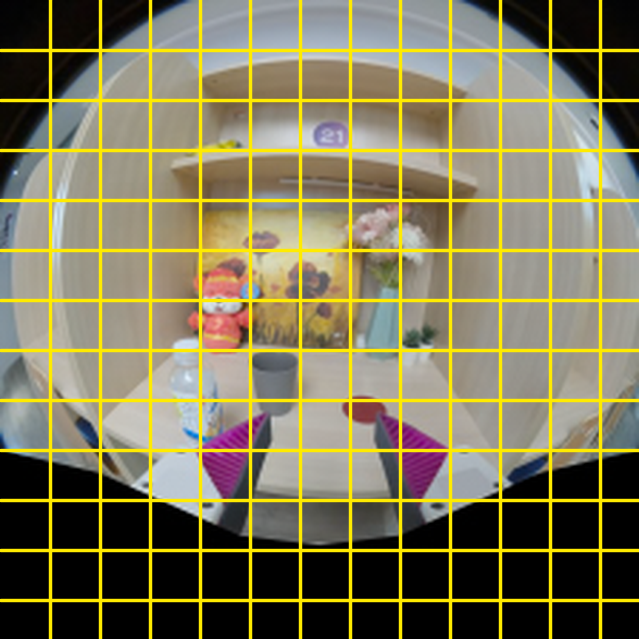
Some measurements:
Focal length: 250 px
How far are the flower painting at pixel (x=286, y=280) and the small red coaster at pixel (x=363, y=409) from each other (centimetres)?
roughly 40.9 centimetres
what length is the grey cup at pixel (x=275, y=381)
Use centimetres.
roughly 12.4 centimetres
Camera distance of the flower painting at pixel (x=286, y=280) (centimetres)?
roughly 69.8 centimetres
